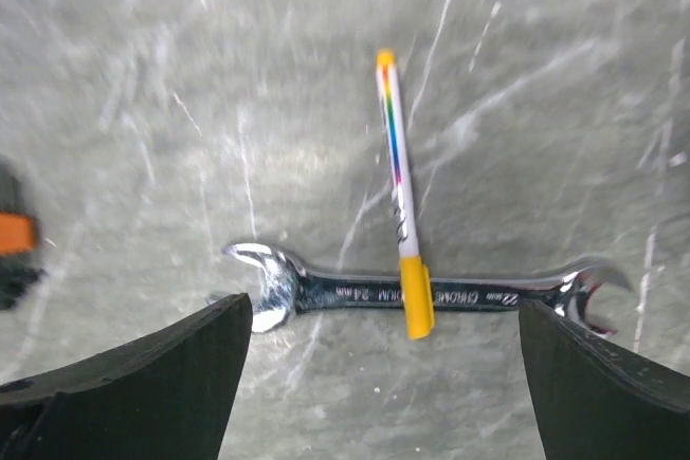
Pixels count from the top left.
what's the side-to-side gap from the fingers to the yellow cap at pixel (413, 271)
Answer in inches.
right 0.4 inches

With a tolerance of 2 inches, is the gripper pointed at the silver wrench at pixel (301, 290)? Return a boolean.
false

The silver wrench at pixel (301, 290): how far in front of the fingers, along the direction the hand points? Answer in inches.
around 2.1 inches

